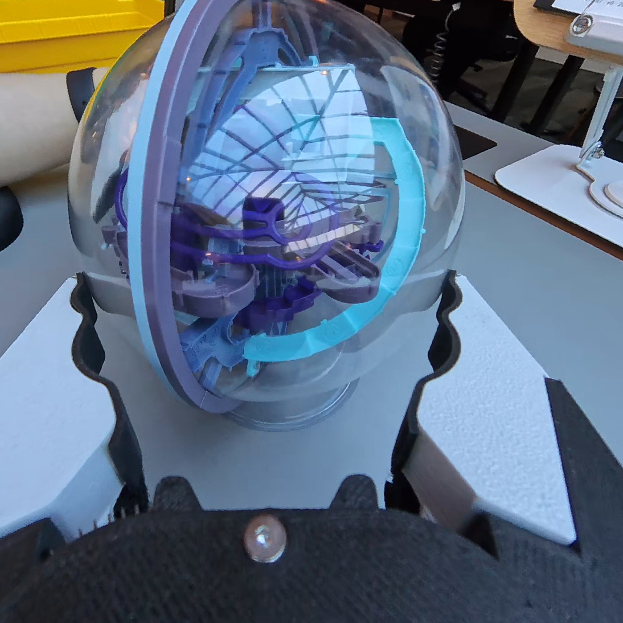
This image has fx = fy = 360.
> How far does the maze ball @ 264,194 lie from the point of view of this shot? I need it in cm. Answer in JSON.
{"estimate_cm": 9.6}
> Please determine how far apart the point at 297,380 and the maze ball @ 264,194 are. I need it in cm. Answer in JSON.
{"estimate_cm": 6.1}
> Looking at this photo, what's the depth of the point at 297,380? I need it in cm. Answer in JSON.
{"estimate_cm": 12.0}
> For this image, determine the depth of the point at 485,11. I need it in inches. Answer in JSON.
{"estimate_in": 54.9}
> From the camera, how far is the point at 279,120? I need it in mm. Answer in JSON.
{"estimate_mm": 95}
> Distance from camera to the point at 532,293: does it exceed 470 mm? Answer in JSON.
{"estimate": false}
